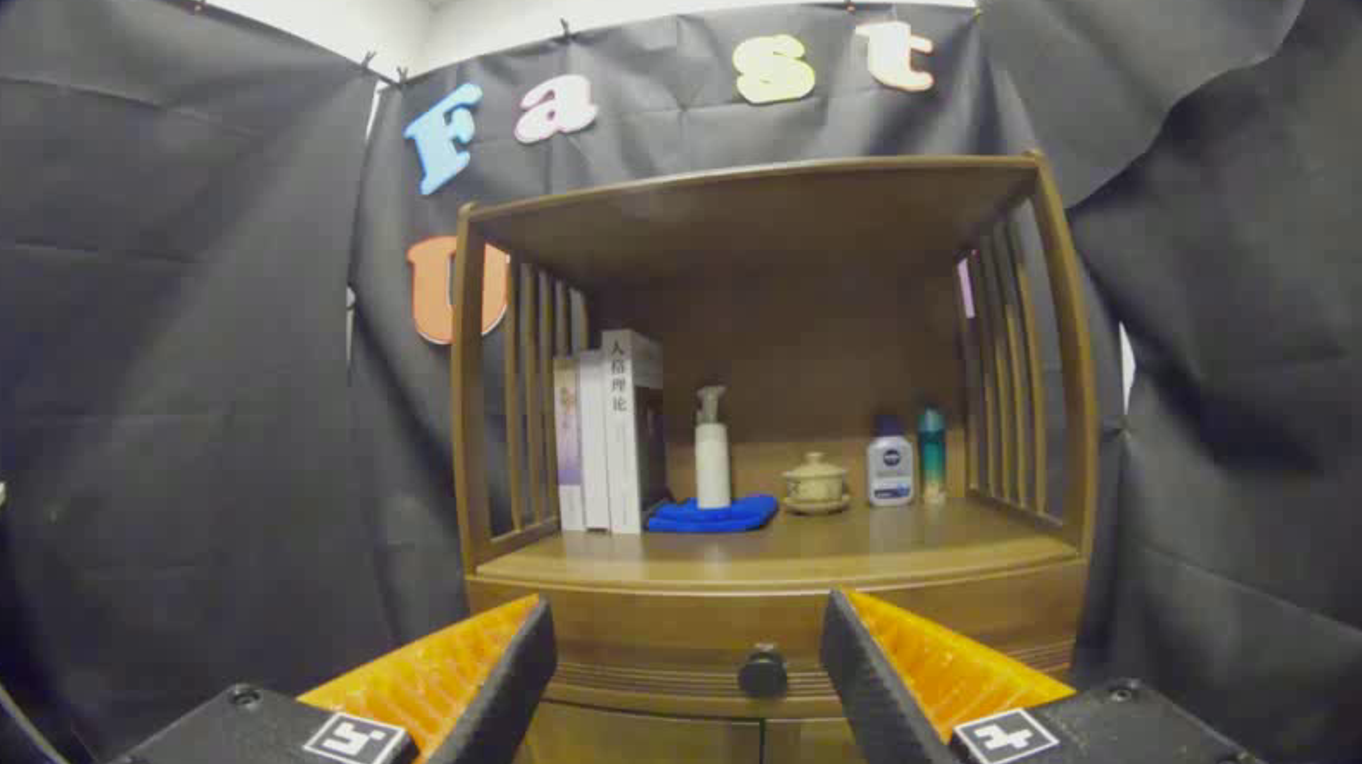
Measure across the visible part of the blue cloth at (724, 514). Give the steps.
True span ≈ 15.2 cm
Edges: (647, 520), (774, 511)
Span in the image = √((774 - 647)² + (520 - 511)²) = 127 px
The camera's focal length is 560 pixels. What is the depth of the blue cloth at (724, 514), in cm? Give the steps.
Distance = focal length · true span / span in the image = 560 · 15.2 / 127 = 67.0 cm
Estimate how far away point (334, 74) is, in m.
1.072
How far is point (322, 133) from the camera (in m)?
1.059
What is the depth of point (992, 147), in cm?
105.3
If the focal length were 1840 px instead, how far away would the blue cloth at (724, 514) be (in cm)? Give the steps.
Distance = focal length · true span / span in the image = 1840 · 15.2 / 127 = 220.2 cm
